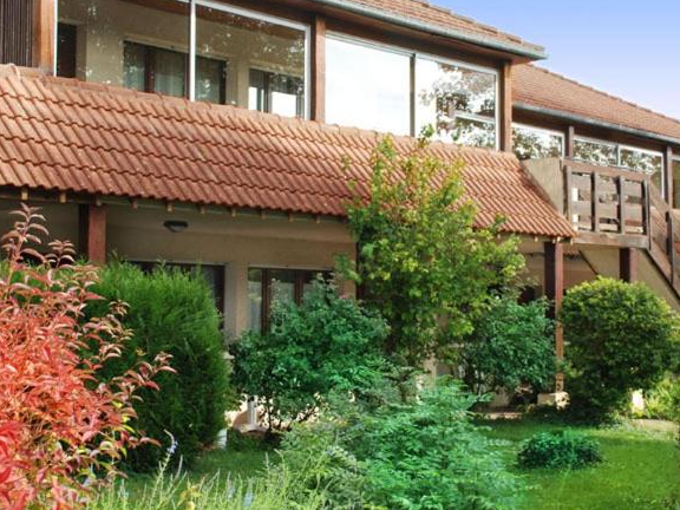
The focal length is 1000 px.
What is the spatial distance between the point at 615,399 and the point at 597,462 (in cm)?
442

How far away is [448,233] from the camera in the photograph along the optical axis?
13.4 m

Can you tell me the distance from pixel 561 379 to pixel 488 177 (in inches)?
143

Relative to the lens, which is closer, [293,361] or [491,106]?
[293,361]

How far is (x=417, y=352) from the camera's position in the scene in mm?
13709

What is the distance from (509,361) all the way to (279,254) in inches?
152

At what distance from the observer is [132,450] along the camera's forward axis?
31.3 feet

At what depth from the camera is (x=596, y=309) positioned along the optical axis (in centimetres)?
1542

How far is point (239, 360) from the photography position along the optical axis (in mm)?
12254

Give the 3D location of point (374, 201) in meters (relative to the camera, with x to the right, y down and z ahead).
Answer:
(0.46, -0.71, 13.27)

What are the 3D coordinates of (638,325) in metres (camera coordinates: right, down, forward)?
(4.55, 1.07, 15.03)

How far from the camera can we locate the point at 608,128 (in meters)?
23.4

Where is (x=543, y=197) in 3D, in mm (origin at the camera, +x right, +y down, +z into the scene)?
(3643, -1025, 17710)

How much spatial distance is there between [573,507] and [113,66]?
9.85 meters

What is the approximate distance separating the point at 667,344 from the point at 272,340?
6474 millimetres

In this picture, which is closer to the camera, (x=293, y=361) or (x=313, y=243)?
(x=293, y=361)

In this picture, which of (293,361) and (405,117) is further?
(405,117)

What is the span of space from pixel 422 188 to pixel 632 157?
44.0ft

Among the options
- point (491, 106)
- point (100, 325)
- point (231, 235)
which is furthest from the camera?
point (491, 106)

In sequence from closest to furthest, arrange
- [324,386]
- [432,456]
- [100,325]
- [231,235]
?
[100,325] < [432,456] < [324,386] < [231,235]

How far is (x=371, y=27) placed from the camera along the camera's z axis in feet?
52.7

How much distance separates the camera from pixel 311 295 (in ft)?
41.5

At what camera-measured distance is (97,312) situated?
376 inches
